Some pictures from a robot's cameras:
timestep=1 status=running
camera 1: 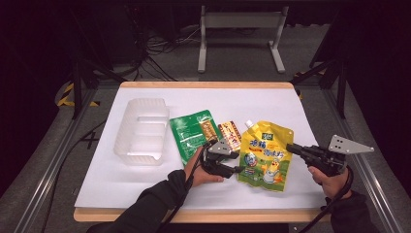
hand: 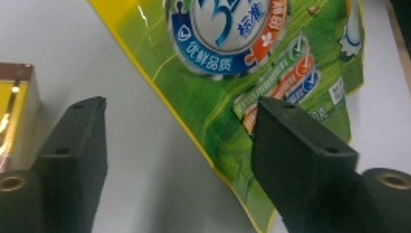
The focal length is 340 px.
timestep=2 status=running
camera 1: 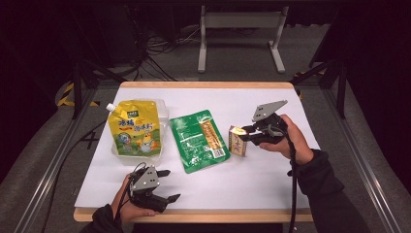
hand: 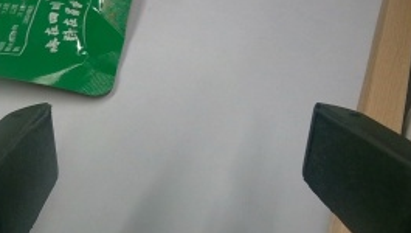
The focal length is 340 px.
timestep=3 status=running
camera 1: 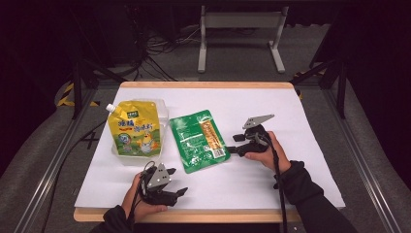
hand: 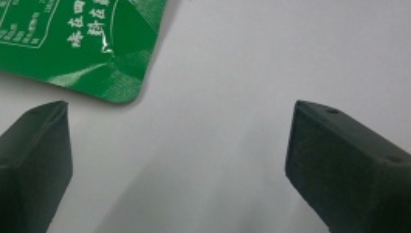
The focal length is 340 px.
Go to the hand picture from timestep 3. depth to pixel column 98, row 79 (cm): 13.9
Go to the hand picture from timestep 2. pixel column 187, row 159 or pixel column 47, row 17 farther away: pixel column 47, row 17
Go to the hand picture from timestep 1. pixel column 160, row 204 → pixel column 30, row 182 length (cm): 7.3
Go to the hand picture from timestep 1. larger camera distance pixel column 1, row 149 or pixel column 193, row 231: pixel column 193, row 231
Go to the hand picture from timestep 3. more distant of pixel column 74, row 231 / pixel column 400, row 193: pixel column 74, row 231
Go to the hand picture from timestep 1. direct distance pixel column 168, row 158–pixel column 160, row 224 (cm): 3.3
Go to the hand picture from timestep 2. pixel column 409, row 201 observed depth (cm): 7.6
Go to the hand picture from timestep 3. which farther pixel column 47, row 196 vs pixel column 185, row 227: pixel column 185, row 227
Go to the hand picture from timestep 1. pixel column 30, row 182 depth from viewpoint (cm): 7.1
